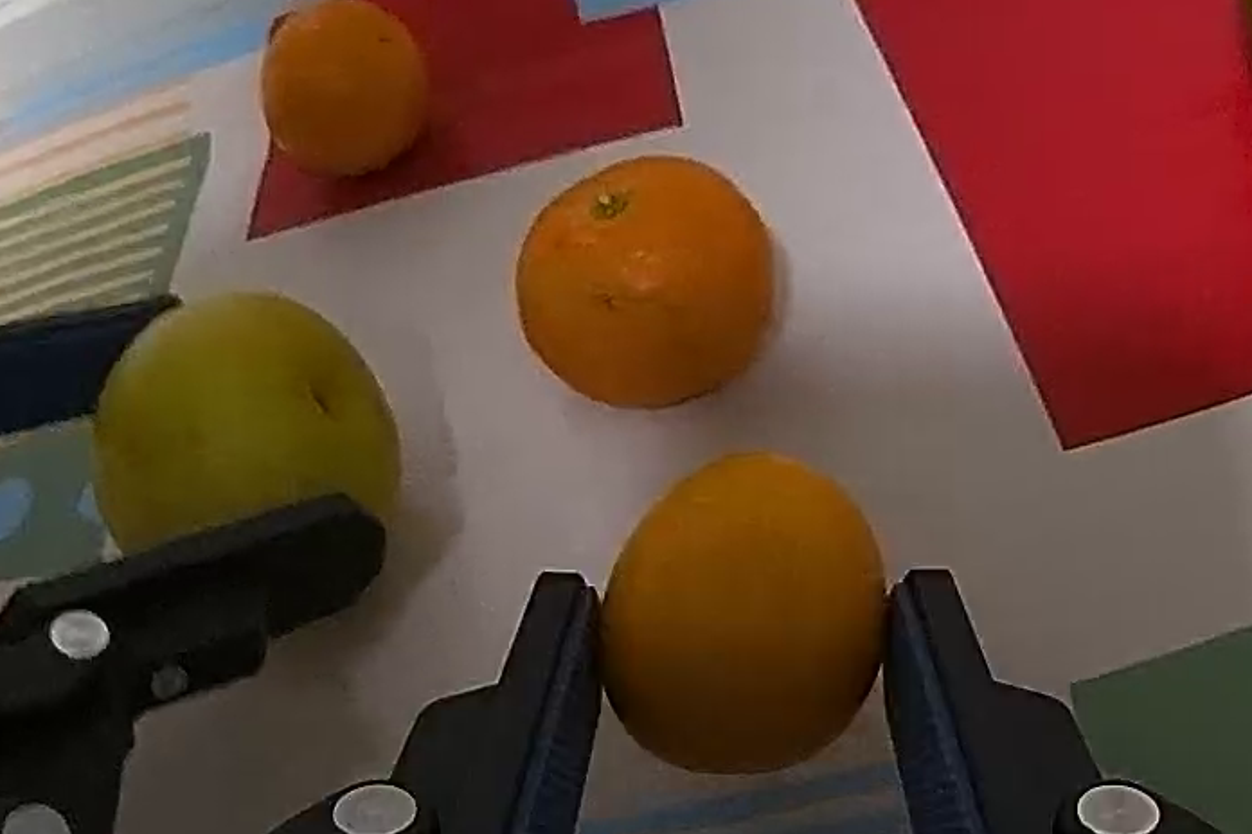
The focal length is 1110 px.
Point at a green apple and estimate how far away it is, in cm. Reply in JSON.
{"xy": [240, 401], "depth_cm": 14.5}
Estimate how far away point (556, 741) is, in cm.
9.3
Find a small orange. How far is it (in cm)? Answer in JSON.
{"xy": [650, 272], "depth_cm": 16.6}
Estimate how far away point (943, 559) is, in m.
0.155
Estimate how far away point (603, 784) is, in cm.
13.9
